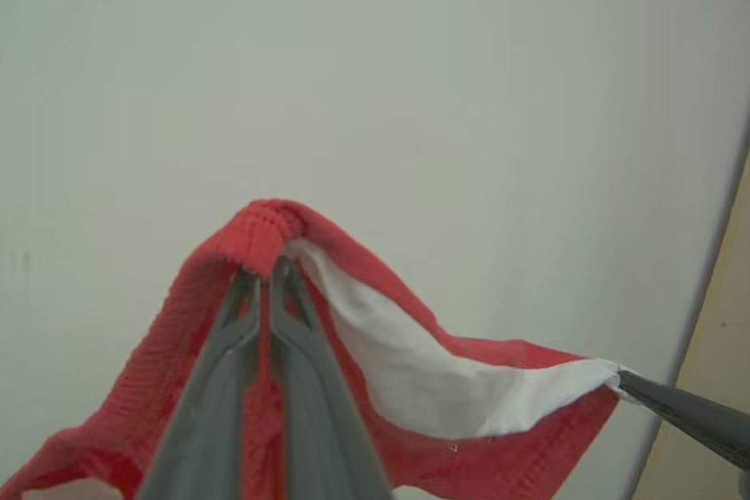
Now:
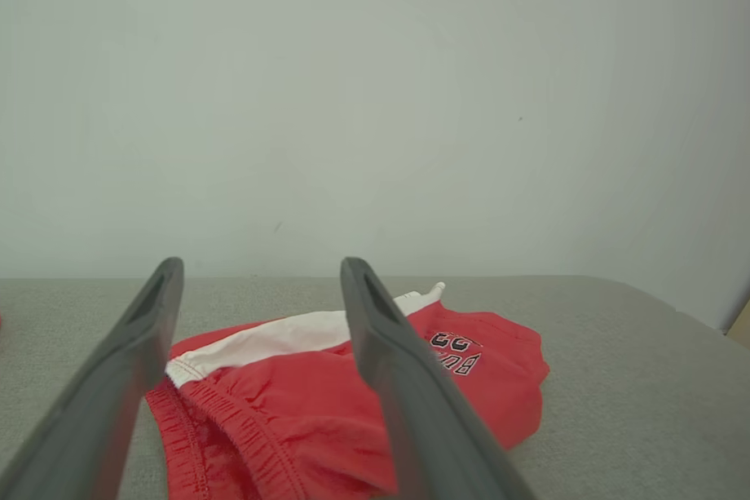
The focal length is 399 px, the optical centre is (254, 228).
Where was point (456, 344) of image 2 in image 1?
out of view
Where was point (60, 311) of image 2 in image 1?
out of view
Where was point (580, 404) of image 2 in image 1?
out of view
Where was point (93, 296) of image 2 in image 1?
out of view
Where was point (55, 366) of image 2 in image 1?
out of view
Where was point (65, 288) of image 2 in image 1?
out of view
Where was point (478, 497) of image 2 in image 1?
on the gripper
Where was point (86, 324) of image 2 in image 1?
out of view
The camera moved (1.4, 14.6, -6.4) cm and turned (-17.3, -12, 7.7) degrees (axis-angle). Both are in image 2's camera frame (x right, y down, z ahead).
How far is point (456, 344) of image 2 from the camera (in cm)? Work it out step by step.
Same point in image 1: out of view, so can't triangulate
Depth by eye ≈ 32.0 cm
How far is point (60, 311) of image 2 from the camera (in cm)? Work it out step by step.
Same point in image 1: out of view, so can't triangulate
Depth by eye ≈ 35.2 cm
